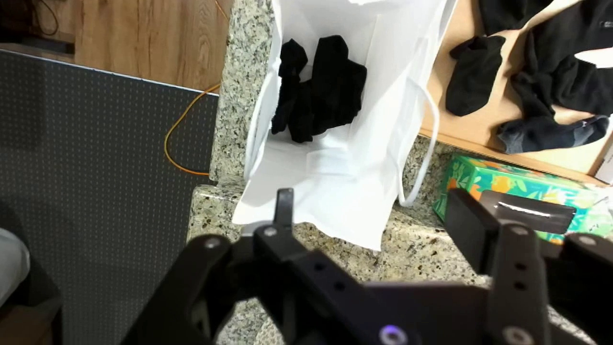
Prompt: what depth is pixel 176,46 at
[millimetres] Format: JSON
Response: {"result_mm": 1343}

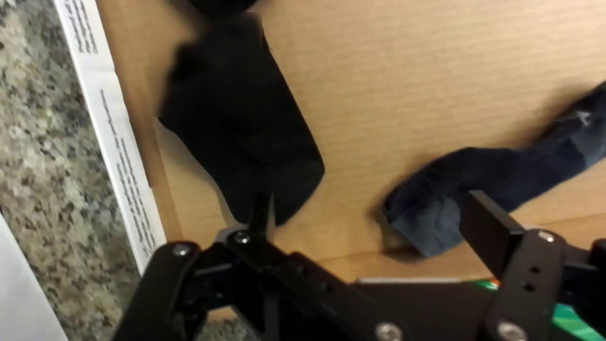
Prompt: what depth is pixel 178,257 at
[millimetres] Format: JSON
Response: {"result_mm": 104}

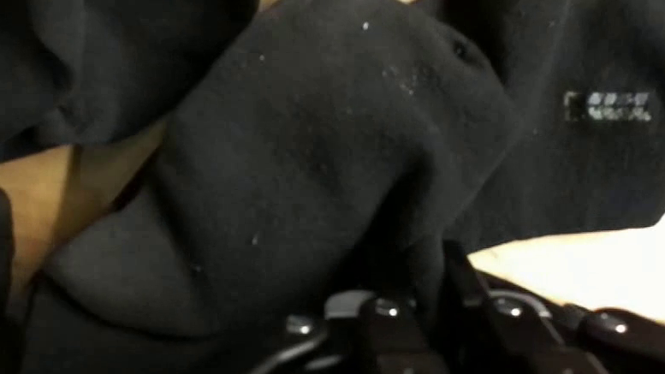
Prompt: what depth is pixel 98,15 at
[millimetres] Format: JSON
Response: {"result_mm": 175}

